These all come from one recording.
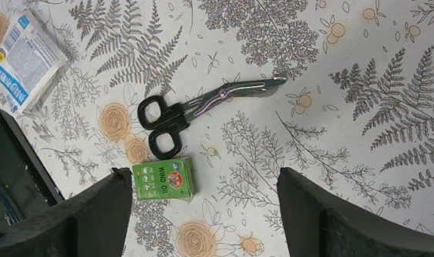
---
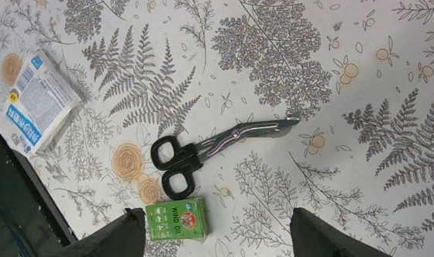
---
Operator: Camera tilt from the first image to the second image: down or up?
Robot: up
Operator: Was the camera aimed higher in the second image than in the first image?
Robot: yes
